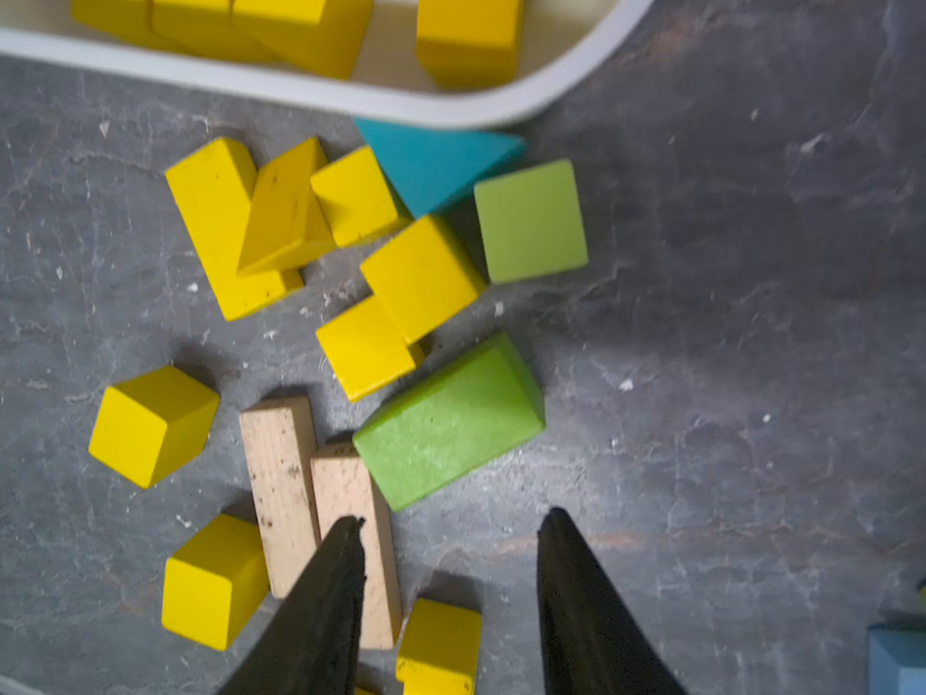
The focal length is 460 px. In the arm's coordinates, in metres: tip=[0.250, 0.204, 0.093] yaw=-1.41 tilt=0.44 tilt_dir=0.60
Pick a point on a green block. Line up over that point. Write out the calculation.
Green block: at (476, 409)
Where the gripper would land: (481, 446)
Error right in the image ~ -0.001 m
Error up in the image ~ 0.011 m
Image right, in the arm's axes = (cos(yaw), sin(yaw)) = (cos(-1.41), sin(-1.41)) = (0.160, -0.987)
Image up, in the arm's axes = (-sin(yaw), cos(yaw)) = (0.987, 0.160)
Move = error right * image right + error up * image up = -0.001 * (0.160, -0.987) + 0.011 * (0.987, 0.160) = (0.011, 0.003) m
Goal = tip + move = (0.250, 0.204) + (0.011, 0.003) = (0.261, 0.207) m
Length of the move = sqrt(0.011**2 + 0.003**2) = 0.011 m
Already lined up (within 0.02 m)? 0.011 < 0.02, so yes
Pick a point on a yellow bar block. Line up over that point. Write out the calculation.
Yellow bar block: at (305, 3)
Where the gripper would land: (481, 446)
Error right in the image ~ -0.055 m
Error up in the image ~ 0.131 m
Image right, in the arm's axes = (cos(yaw), sin(yaw)) = (cos(-1.41), sin(-1.41)) = (0.160, -0.987)
Image up, in the arm's axes = (-sin(yaw), cos(yaw)) = (0.987, 0.160)
Move = error right * image right + error up * image up = -0.055 * (0.160, -0.987) + 0.131 * (0.987, 0.160) = (0.120, 0.075) m
Goal = tip + move = (0.250, 0.204) + (0.120, 0.075) = (0.370, 0.279) m
Length of the move = sqrt(0.120**2 + 0.075**2) = 0.142 m
Already lined up (within 0.02 m)? 0.142 >= 0.02, so no
